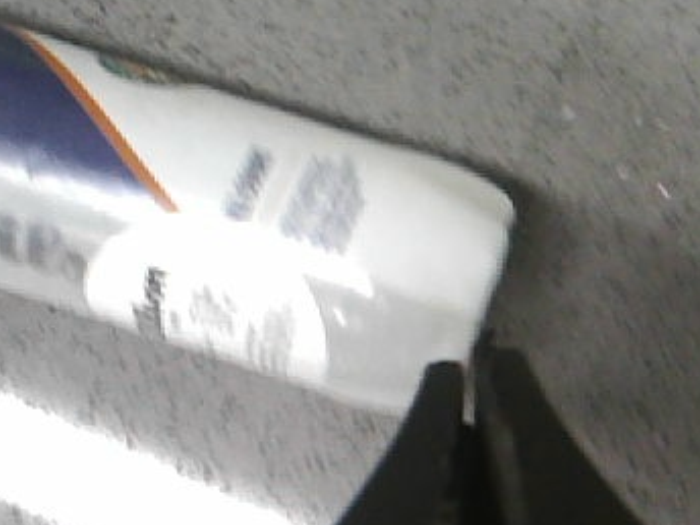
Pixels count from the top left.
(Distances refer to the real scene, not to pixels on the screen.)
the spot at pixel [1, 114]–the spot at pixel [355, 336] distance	11.3 cm
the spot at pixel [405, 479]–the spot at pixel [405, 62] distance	27.1 cm
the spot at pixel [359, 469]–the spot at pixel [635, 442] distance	9.0 cm
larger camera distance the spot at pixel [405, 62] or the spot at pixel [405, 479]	the spot at pixel [405, 62]
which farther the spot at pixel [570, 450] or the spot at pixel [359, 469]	the spot at pixel [359, 469]
